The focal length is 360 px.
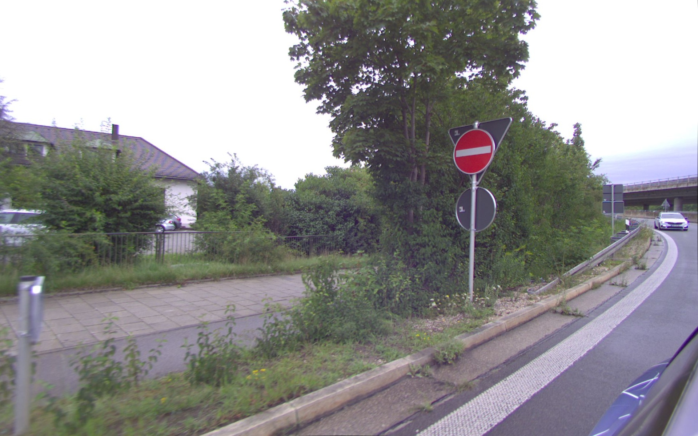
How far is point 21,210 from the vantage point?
8686 mm

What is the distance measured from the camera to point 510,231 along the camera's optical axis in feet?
29.1

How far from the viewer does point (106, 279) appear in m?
7.17

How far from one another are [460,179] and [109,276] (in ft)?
25.0

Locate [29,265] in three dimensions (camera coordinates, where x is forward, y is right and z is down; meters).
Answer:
(6.38, -5.56, 0.88)

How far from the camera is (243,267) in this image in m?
9.67

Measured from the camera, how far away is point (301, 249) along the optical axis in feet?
47.7

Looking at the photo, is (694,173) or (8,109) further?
(694,173)

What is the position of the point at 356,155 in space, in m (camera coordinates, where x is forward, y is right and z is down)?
(5.80, 0.19, -0.90)

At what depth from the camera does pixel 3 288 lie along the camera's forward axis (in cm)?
599

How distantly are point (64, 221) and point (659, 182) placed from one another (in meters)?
88.2

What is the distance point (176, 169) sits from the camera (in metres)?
35.6

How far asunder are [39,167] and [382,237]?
8.43 m

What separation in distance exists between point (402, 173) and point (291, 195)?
929 centimetres

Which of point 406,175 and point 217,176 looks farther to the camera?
point 217,176

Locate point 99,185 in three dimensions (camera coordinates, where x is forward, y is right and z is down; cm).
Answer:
(828, -561, -63)

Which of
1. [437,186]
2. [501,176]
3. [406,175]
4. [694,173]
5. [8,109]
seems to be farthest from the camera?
[694,173]

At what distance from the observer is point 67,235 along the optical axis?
7.09m

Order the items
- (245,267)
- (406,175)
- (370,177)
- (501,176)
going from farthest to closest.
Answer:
1. (245,267)
2. (501,176)
3. (406,175)
4. (370,177)

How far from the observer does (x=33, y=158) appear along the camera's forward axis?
8.28m

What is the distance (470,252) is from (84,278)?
7.90m

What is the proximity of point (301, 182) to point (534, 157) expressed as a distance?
33.4ft

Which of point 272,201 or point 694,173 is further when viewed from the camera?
point 694,173
